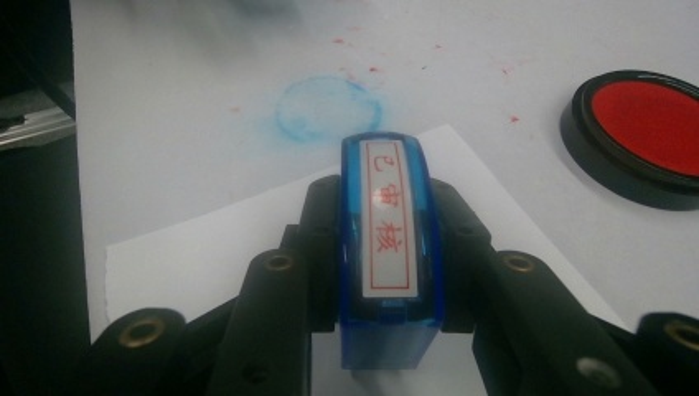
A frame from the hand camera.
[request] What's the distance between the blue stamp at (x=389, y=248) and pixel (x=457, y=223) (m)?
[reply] 0.016 m
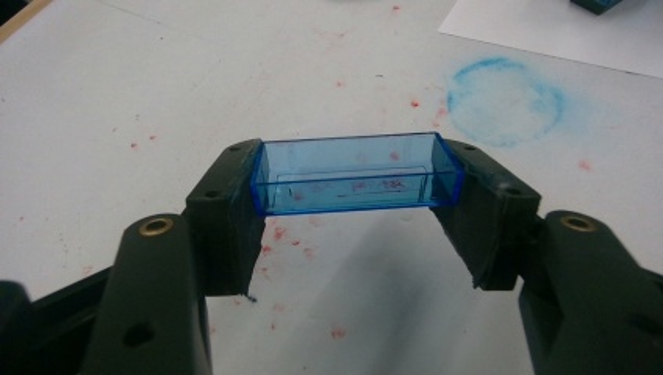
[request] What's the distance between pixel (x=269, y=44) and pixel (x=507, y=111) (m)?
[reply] 0.139 m
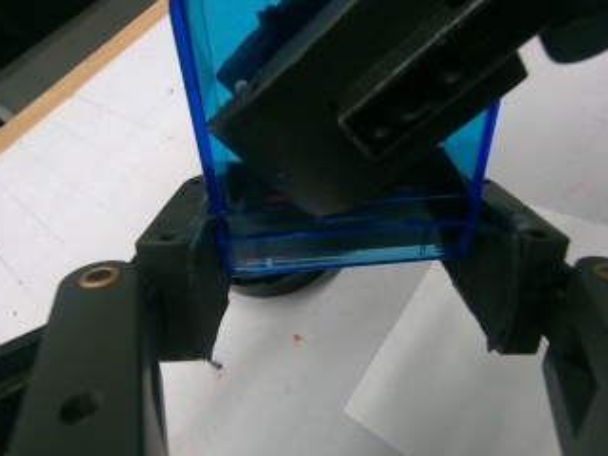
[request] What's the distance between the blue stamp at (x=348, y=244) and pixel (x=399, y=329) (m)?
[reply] 0.081 m
